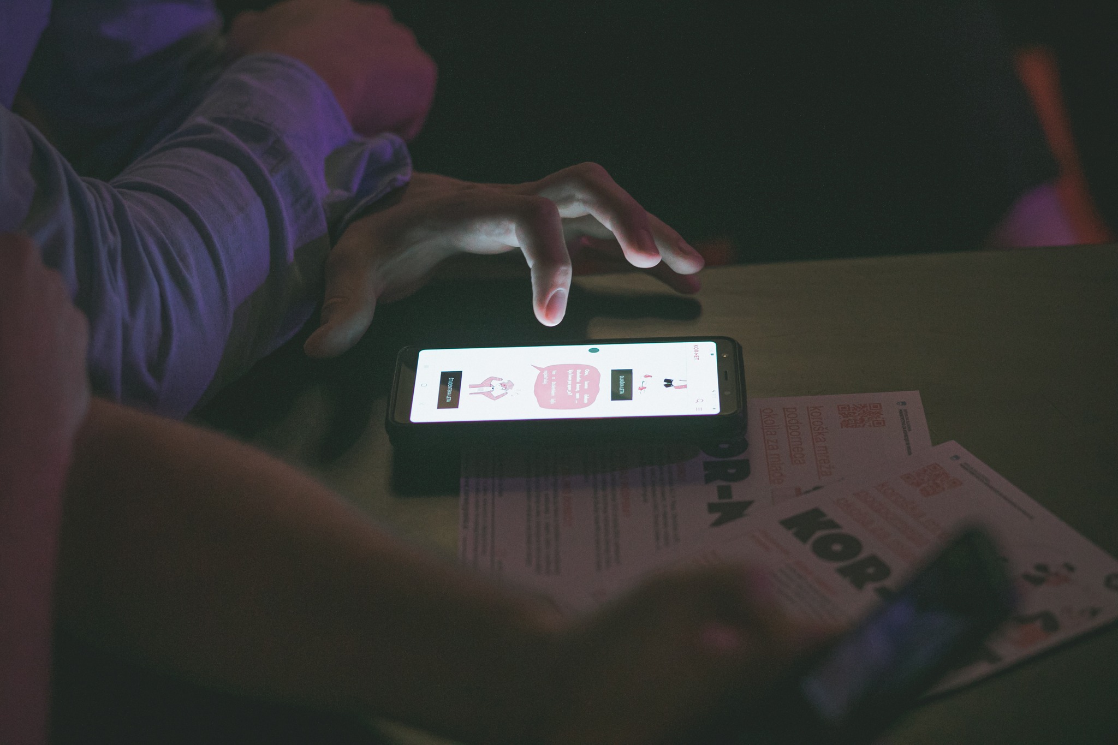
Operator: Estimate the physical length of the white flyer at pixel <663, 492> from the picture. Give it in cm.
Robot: About 19.6 cm
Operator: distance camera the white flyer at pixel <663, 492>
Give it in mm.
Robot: About 381 mm
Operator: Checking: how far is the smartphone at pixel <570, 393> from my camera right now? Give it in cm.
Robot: About 40.6 cm
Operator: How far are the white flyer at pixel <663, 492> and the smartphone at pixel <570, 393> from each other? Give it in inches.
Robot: About 2.4 in
